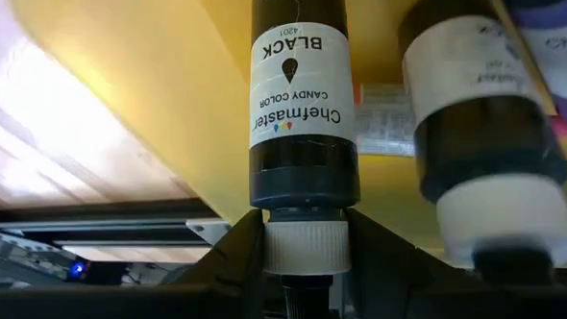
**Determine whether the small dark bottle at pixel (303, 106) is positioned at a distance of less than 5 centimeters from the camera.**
No

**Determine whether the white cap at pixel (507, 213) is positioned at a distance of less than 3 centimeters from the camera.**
No

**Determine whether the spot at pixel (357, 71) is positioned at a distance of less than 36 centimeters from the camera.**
Yes

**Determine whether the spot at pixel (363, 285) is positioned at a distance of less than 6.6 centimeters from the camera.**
No

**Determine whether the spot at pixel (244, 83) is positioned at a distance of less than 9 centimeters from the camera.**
No

